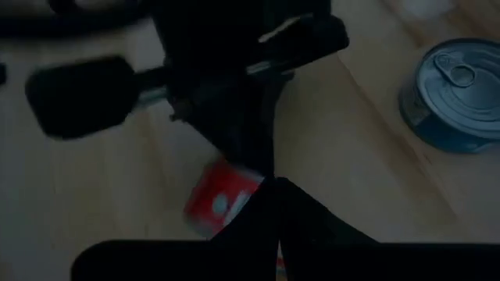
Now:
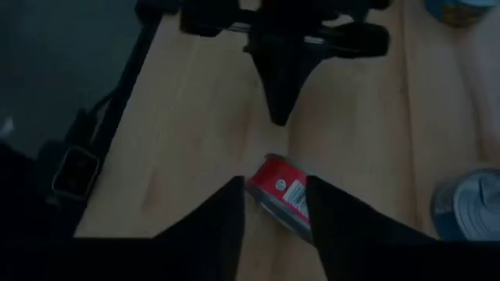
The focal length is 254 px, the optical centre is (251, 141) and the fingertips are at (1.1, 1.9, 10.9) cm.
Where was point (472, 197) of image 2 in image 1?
[437, 82]
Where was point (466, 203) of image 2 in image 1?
[435, 90]
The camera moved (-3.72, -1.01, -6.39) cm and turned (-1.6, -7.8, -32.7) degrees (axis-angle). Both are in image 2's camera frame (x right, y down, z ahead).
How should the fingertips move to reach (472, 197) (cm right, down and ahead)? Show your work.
Match in image 1: (437, 82)
Lens distortion: small
With the camera's turn undone = (437, 82) rotated by (1.6, 7.8, 32.7) degrees = (500, 202)
Disparity in x = 500 - 472 = 28 px
Pixels from centre = 500 - 251 = 249 px
Depth = (focal length * move right - pixels from centre * move ahead) / disparity = (254 * (-3.72) - 249 * (-6.39)) / 28 = (-944.88 - (-1591.11)) / 28 = 646.23 / 28 = 23.1 cm
Right of the camera ~ 20.4 cm
Down from the camera ~ 5.1 cm
From the fingertips = (right, down, depth) - fingertips = (20.4, 5.1, 23.1) - (1.1, 1.9, 10.9) = (19.3, 3.2, 12.2) cm
Between the fingers? no
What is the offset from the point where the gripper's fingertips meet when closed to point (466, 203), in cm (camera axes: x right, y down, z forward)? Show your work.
Match in image 1: (435, 90)
Lens distortion: small
With the camera's turn undone = (435, 90) rotated by (1.6, 7.8, 32.7) degrees = (493, 208)
Disparity in x = 493 - 466 = 27 px
Pixels from centre = 493 - 251 = 242 px
Depth = (focal length * move right - pixels from centre * move ahead) / disparity = (254 * (-3.72) - 242 * (-6.39)) / 27 = (-944.88 - (-1546.38)) / 27 = 601.5 / 27 = 22.3 cm
Right of the camera ~ 19.1 cm
Down from the camera ~ 5.5 cm
From the fingertips = (right, down, depth) - fingertips = (19.1, 5.5, 22.3) - (1.1, 1.9, 10.9) = (18.0, 3.6, 11.4) cm
Between the fingers? no
